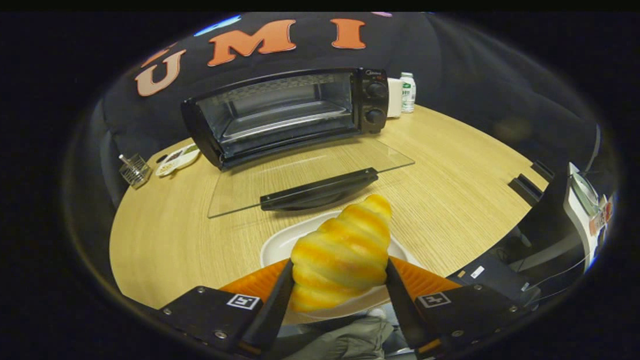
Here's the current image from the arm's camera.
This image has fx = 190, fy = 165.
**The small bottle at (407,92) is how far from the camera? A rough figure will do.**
The small bottle at (407,92) sits about 21 in away.

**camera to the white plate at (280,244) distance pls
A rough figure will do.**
Its depth is about 8 in.

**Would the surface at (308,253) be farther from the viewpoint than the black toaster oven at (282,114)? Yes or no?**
No.

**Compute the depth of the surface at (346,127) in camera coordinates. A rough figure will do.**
Somewhere near 15 in.

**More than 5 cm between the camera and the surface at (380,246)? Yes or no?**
Yes.

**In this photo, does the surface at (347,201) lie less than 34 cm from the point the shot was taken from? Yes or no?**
Yes.

